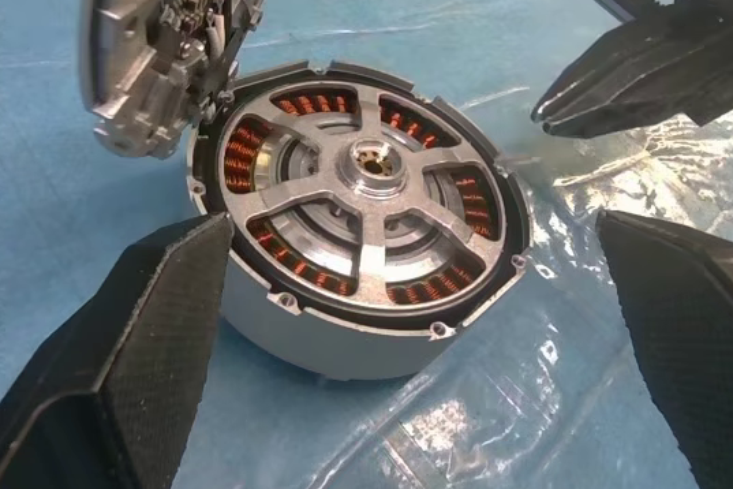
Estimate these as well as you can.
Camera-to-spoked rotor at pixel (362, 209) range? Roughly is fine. 14 cm.
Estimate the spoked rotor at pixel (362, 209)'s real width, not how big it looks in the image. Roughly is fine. 8 cm.
